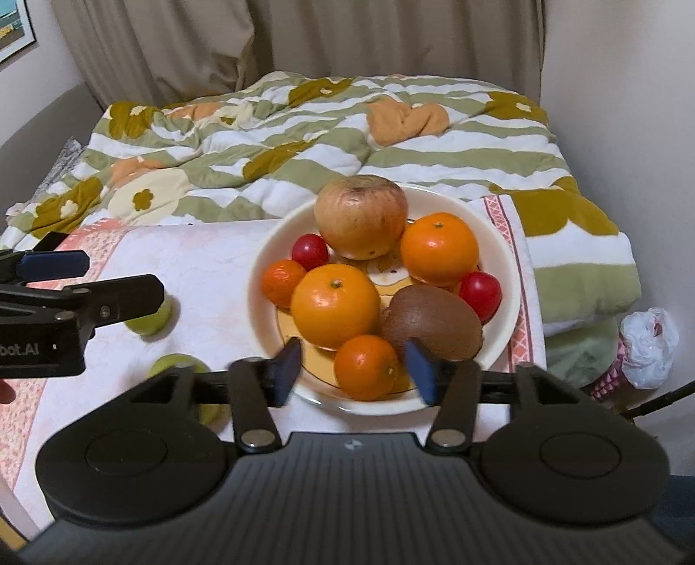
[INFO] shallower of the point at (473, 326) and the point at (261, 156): The point at (473, 326).
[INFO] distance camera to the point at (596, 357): 42.3 cm.
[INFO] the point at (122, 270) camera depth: 32.2 cm.
